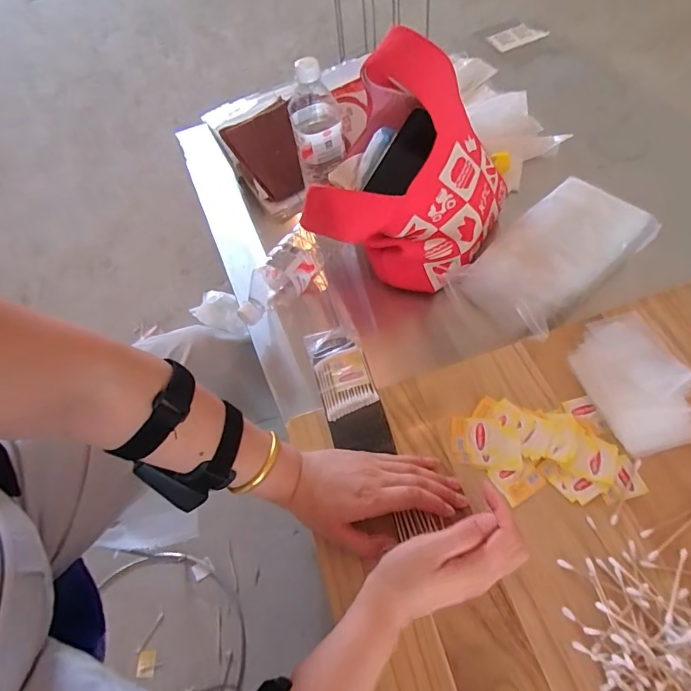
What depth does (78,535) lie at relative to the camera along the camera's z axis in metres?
0.526

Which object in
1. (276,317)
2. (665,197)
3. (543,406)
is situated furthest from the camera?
(665,197)

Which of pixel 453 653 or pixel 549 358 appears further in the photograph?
pixel 549 358

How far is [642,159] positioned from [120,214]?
148.2cm

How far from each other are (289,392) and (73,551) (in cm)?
30.5

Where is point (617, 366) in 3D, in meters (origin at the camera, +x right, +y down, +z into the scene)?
(0.285, 0.022, 0.492)

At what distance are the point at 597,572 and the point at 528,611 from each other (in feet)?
0.227

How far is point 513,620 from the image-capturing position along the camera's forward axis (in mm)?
396

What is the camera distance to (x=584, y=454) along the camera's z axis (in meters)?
0.456

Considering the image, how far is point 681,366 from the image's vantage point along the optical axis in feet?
1.596

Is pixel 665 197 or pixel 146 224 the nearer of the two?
pixel 665 197

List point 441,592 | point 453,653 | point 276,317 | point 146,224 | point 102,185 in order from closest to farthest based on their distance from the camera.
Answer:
point 441,592 < point 453,653 < point 276,317 < point 146,224 < point 102,185

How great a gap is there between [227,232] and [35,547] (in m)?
0.762

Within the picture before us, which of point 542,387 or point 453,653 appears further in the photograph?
point 542,387

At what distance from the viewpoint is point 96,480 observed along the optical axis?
52.6cm

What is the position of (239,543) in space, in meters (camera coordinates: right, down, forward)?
(-0.209, 0.391, 0.926)

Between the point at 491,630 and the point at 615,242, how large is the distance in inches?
17.63

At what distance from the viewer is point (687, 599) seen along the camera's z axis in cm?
39.2

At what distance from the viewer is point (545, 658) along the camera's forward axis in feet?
1.248

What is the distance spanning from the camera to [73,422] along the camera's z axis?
31.1 cm

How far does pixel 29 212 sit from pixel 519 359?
1.853m

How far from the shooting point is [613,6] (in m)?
1.753

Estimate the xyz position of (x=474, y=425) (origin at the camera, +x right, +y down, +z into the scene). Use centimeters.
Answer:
(13.5, 8.4, 49.1)
